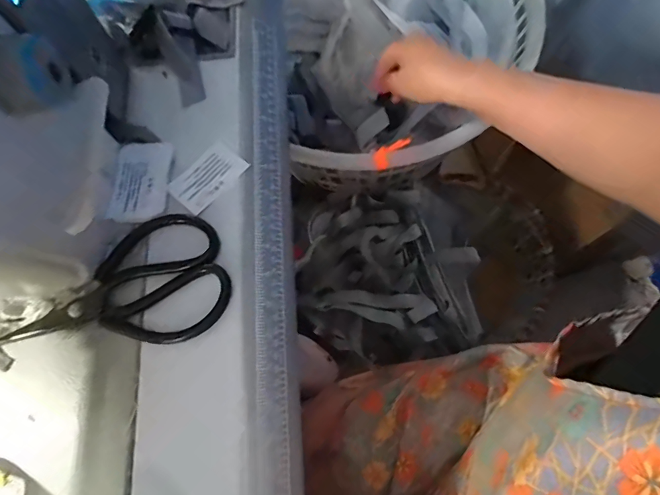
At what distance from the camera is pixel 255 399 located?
0.303 metres

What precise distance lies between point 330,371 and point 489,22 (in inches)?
19.04

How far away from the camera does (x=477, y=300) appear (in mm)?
1004

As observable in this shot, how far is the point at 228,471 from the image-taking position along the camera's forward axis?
0.374m

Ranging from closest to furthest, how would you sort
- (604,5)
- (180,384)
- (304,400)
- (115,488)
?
(115,488)
(180,384)
(304,400)
(604,5)

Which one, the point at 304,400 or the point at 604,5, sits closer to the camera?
the point at 304,400

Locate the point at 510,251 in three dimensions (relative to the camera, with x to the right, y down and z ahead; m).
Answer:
(0.433, 0.011, 0.947)

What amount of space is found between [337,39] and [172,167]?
34.7cm

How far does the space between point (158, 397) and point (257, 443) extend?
0.130 meters

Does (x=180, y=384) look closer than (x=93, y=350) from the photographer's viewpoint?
No

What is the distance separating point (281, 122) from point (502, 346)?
347 millimetres

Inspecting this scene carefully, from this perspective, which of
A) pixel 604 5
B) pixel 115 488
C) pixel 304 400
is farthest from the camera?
pixel 604 5

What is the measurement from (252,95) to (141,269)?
0.189m

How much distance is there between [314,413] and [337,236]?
0.305 m

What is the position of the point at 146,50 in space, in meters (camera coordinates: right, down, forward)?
(-0.176, -0.188, 0.404)

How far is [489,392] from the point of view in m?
0.420

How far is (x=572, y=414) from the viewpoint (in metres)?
0.215

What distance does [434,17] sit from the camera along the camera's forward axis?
544 millimetres

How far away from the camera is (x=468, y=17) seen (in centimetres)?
51.4

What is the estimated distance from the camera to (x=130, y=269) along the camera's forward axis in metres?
0.338

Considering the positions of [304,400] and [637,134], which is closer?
[637,134]

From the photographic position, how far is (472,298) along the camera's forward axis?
1.007 m

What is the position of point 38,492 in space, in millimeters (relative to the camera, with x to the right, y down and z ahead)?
(-210, 178, 292)
